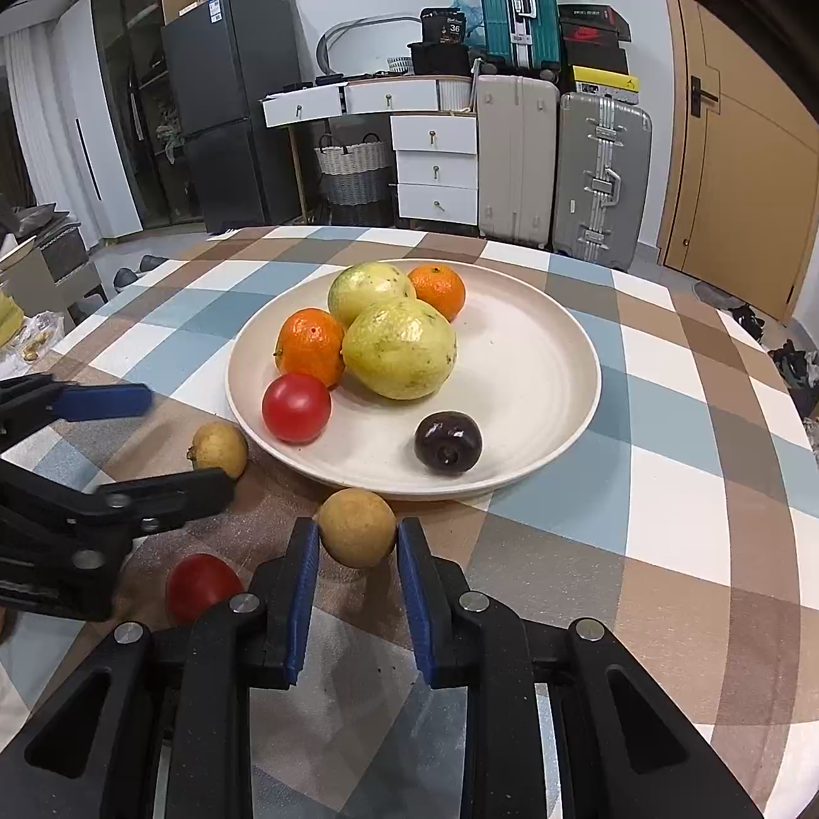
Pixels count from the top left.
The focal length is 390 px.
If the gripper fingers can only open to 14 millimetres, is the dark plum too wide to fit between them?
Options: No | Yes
Yes
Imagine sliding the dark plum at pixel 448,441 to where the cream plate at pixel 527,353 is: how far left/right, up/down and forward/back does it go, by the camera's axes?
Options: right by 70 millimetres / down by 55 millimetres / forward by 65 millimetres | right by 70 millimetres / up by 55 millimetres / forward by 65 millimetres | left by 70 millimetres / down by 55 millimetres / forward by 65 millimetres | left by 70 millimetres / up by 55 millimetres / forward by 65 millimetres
right by 70 millimetres / up by 55 millimetres / forward by 65 millimetres
